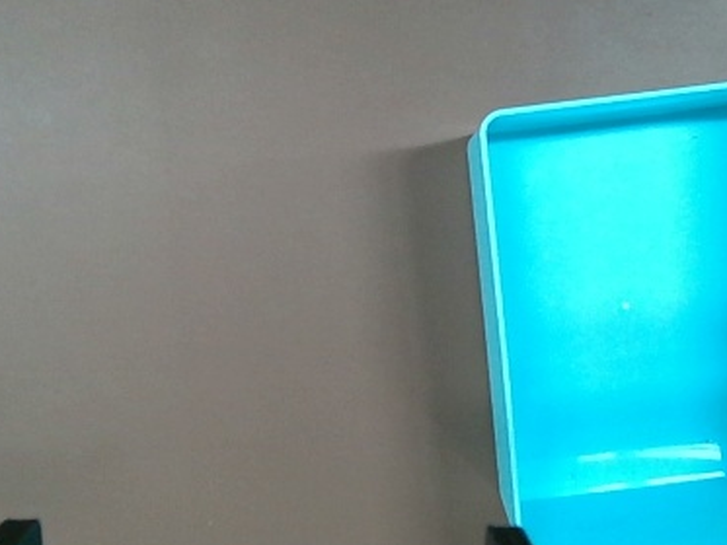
i need the depth for the spot at pixel <153, 72> 22.4 in
camera to the spot at pixel <129, 193> distance pls 22.9 in
I want to know how far the spot at pixel <651, 396> is from the camera. 24.6 in
Give me the depth of the spot at pixel <256, 160>. 23.0 in
What's the length of the vector from the spot at pixel <88, 456> to the spot at pixel <129, 193>? 8.7 in
Work out how far the spot at pixel <168, 164> is from the camera's viewpoint. 22.8 in
how far away is the spot at pixel <88, 456> from the camera in this shot 24.0 in
